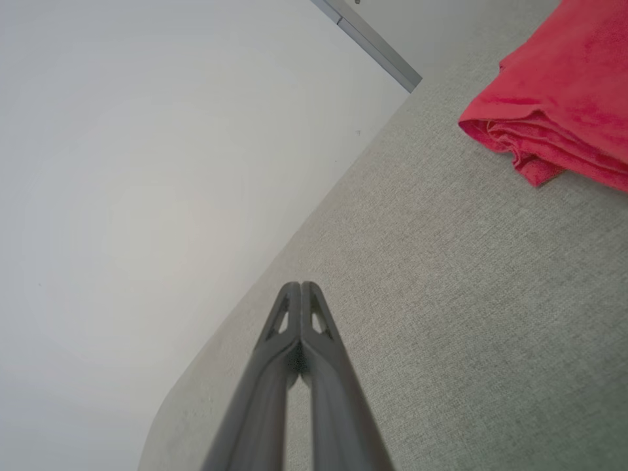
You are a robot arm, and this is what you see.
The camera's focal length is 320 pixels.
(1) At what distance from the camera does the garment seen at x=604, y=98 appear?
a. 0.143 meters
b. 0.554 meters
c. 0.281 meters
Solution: a
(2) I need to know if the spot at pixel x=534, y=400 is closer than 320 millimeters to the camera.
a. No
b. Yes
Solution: b
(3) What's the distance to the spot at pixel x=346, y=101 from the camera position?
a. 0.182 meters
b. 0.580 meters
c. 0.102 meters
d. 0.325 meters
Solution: b
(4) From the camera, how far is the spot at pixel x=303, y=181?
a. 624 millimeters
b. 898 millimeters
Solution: a
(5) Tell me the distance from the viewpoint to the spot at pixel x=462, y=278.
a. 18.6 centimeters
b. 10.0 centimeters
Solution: a
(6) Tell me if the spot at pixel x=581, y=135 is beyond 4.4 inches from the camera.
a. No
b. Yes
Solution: b
